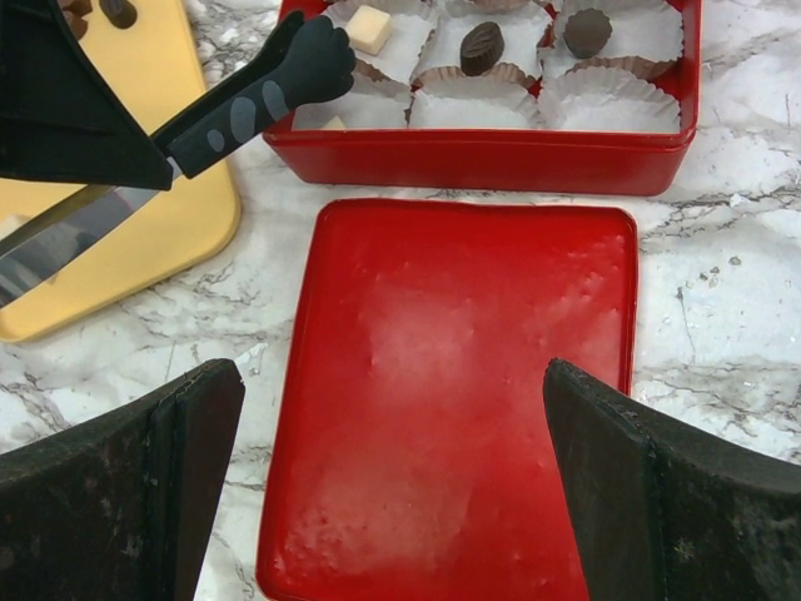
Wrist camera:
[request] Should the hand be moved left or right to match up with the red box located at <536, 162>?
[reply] right
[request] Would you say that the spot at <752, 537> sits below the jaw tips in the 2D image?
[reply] yes
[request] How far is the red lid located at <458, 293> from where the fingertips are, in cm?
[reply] approximately 19 centimeters
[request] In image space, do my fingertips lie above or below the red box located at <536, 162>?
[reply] below
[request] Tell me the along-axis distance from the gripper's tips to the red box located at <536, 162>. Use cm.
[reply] approximately 18 centimeters
